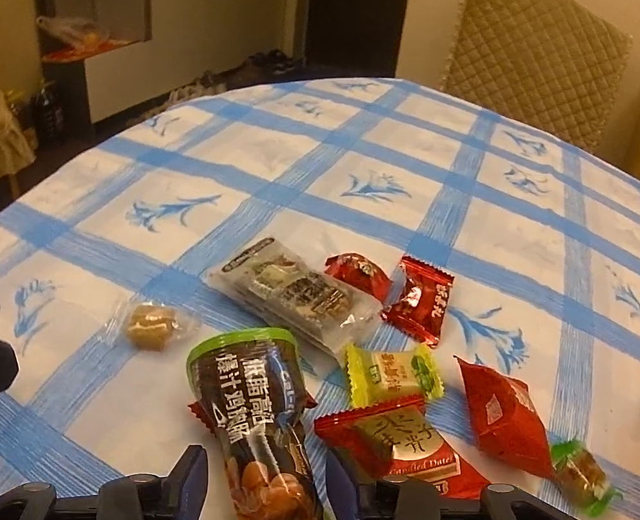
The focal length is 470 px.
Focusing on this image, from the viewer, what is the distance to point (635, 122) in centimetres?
113.0

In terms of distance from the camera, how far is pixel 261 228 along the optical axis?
0.313 meters

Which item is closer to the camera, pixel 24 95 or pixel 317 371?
pixel 317 371

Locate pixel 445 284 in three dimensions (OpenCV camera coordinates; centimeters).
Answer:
(7.3, 1.3, 27.6)

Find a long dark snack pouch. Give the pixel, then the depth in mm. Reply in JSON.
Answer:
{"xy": [268, 431], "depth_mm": 145}

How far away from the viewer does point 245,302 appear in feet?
0.798

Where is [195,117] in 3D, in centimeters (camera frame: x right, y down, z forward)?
(-12.0, -14.6, 45.7)

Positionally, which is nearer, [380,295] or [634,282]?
[380,295]

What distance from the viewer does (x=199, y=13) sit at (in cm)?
224.3

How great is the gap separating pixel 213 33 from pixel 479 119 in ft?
7.417

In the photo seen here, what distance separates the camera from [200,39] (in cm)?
235.2

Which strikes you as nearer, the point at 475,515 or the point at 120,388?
the point at 475,515

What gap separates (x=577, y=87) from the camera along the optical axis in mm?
1015

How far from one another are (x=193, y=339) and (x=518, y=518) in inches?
7.37

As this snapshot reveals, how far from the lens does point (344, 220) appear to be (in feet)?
1.093

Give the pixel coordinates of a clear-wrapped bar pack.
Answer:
[294, 290]

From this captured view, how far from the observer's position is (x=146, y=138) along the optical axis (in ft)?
1.345

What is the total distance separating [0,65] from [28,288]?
202.6cm

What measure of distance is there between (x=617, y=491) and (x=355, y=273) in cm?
18.5

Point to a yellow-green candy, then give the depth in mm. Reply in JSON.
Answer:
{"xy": [391, 377], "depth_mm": 215}
